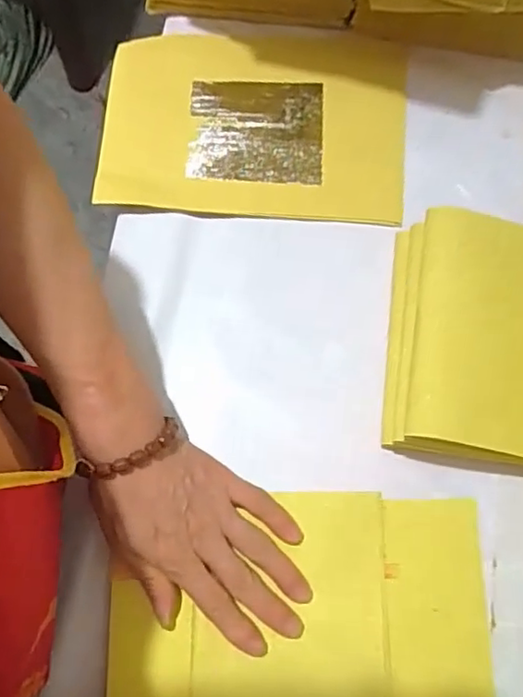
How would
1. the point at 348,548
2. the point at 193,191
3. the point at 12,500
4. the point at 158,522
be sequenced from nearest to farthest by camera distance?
the point at 12,500, the point at 158,522, the point at 348,548, the point at 193,191

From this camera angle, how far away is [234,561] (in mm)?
342

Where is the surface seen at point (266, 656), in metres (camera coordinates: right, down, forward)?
(0.003, 0.184, 0.342)

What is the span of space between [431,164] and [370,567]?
30.7 centimetres

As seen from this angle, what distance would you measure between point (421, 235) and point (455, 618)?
9.87 inches

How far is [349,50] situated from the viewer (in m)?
0.51

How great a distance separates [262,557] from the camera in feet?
1.14

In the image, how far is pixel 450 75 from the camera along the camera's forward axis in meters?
0.51

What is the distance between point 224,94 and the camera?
499mm

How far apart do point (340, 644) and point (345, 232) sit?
290mm

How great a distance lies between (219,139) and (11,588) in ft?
1.18

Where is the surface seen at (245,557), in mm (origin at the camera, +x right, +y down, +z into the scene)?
(-10, 124, 345)

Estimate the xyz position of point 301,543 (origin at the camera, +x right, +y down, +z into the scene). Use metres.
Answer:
(0.025, 0.120, 0.360)

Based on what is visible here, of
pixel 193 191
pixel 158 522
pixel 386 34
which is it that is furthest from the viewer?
pixel 386 34

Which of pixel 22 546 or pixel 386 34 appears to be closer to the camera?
pixel 22 546

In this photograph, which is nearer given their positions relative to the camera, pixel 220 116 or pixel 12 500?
pixel 12 500

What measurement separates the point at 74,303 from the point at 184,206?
165 mm

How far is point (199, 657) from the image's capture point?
34.0 cm

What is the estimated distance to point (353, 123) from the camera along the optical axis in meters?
0.48

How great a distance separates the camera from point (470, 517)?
0.37 metres

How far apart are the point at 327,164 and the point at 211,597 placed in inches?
12.81

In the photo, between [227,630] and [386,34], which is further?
[386,34]

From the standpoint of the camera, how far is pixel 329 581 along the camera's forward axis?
35.4 cm
